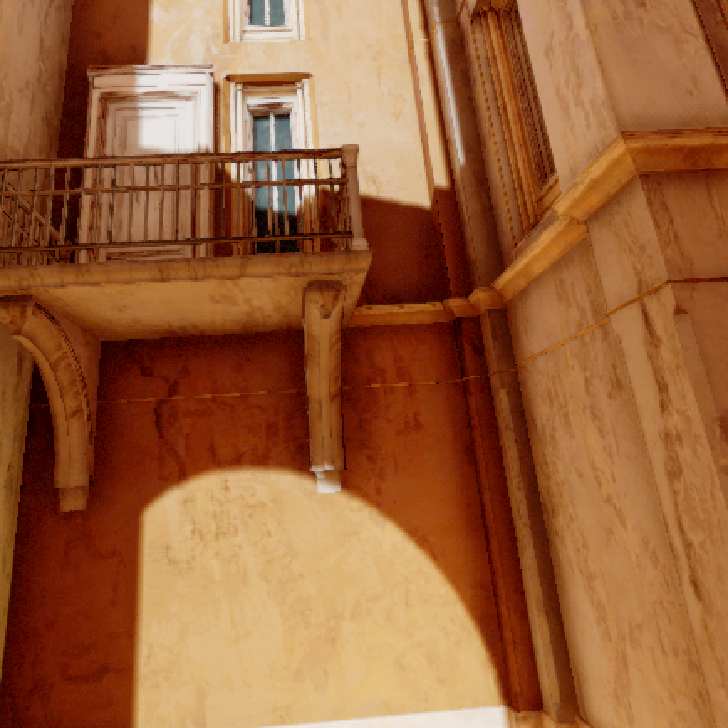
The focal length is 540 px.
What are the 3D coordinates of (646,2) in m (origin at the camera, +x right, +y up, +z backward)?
(1.98, 2.56, -3.66)

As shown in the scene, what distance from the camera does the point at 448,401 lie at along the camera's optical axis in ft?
21.3

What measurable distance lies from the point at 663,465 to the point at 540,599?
8.87ft

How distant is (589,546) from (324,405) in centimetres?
270

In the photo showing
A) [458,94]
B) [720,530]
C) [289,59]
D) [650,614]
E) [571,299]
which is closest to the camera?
[720,530]

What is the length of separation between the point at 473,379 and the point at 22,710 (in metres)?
5.63

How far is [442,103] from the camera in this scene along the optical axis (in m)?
6.97

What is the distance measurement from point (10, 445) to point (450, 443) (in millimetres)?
4790

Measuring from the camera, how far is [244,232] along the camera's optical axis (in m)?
6.79

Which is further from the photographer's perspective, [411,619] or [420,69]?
[420,69]

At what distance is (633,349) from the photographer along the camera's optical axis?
3719mm

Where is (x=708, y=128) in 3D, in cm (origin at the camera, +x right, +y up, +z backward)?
(212, 148, -336)

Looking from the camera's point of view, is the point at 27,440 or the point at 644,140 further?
the point at 27,440

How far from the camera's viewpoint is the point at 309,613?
5883 mm

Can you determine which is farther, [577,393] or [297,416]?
[297,416]

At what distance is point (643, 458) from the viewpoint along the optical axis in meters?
4.13

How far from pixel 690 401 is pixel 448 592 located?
145 inches

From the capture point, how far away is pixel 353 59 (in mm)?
7339

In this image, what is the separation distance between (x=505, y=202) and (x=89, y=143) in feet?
17.2

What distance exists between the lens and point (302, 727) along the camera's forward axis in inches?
223

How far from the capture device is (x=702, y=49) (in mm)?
3624

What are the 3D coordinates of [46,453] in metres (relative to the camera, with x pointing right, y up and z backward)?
(-3.53, -0.97, -5.83)

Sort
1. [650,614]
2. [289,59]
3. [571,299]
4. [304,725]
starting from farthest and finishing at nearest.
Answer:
[289,59] > [304,725] > [571,299] > [650,614]
